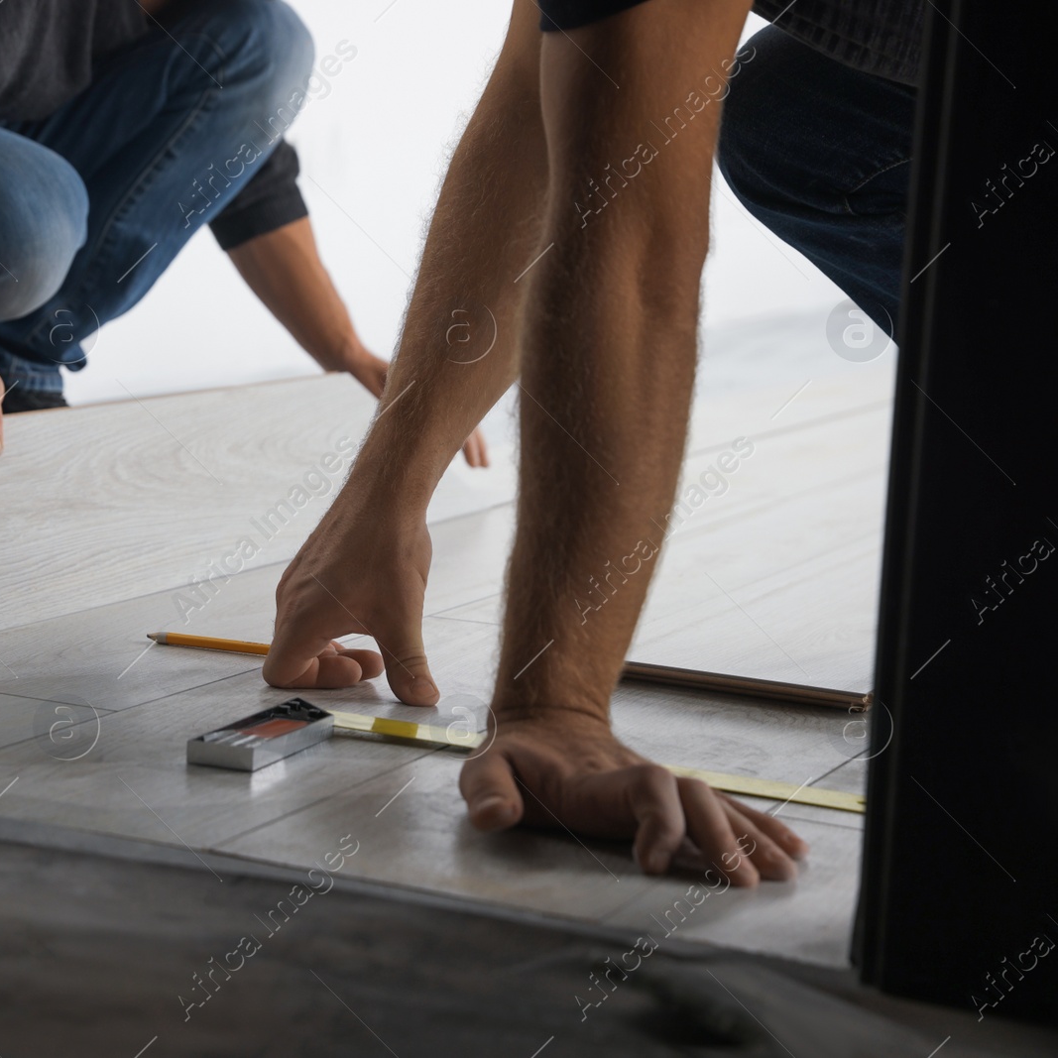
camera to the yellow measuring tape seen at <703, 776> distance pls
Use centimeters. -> 136
